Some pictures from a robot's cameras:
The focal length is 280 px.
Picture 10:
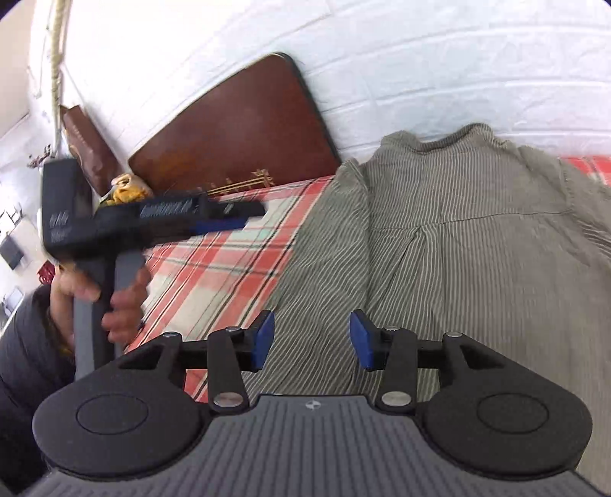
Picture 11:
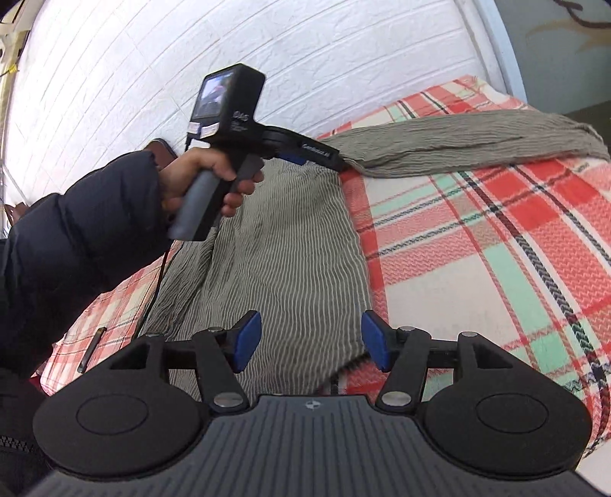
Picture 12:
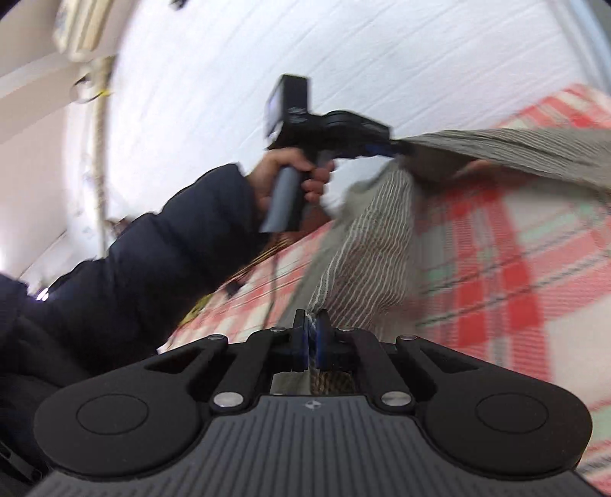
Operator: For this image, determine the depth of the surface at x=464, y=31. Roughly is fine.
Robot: Around 14 in.
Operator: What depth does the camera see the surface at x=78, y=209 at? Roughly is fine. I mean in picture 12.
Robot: Around 70 in.
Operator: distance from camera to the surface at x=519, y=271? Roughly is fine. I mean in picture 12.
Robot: Around 8 in.
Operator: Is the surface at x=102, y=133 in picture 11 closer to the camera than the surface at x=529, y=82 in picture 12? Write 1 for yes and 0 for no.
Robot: 0
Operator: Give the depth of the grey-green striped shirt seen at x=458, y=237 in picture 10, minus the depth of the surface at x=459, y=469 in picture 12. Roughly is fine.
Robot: 8 in.
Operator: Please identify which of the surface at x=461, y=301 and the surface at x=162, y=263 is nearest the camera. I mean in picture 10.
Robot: The surface at x=461, y=301.
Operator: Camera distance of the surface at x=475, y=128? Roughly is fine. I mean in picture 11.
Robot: Around 11 in.
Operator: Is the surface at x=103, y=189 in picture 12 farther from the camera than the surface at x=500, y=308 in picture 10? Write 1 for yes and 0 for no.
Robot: 1
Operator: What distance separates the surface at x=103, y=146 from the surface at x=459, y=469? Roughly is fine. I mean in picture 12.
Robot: Around 60 in.
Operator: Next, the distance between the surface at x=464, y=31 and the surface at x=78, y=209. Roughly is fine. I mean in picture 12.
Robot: Around 103 in.
